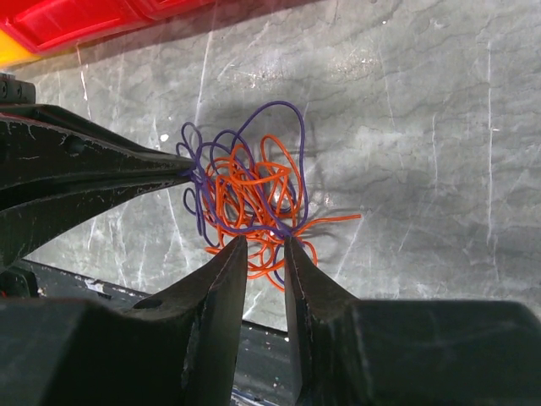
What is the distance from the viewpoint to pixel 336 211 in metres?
0.19

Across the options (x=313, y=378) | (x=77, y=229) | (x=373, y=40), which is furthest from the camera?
(x=77, y=229)

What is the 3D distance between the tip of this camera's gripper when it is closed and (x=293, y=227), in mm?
54

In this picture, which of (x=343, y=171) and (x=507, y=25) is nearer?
(x=507, y=25)

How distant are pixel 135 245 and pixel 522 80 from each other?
28.3 cm

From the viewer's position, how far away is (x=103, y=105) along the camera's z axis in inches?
10.39

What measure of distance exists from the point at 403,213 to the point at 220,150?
120mm

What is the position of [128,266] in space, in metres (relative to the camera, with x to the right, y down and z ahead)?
(-0.133, 0.058, 0.296)

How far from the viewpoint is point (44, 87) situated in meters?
0.30

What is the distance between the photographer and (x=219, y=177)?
0.21 metres

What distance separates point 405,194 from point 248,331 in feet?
0.49

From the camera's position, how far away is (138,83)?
0.789ft

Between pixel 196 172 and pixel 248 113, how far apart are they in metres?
0.05

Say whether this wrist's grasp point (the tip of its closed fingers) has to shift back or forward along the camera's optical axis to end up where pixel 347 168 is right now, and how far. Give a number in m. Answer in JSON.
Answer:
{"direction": "forward", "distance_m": 0.031}

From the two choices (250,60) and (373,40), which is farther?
(250,60)

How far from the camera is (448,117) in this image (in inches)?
6.00

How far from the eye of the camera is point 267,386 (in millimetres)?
244

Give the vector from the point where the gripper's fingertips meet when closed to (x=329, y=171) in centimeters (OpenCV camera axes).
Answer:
(3.4, -3.5, 3.7)

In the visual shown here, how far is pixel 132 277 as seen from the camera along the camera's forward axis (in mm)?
297

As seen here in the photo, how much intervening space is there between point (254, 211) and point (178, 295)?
0.13 meters

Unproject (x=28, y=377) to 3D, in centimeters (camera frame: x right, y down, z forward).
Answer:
(-2.2, 1.6, 2.9)

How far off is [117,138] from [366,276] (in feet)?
0.52

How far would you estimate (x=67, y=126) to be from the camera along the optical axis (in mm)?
154

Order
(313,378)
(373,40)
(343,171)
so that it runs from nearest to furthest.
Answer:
(313,378) → (373,40) → (343,171)

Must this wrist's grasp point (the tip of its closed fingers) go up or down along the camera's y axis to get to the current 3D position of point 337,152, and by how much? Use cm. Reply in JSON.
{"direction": "up", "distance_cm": 4.5}

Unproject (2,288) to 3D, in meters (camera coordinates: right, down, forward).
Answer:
(-0.347, 0.110, 0.415)

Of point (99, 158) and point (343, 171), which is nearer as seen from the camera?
point (99, 158)
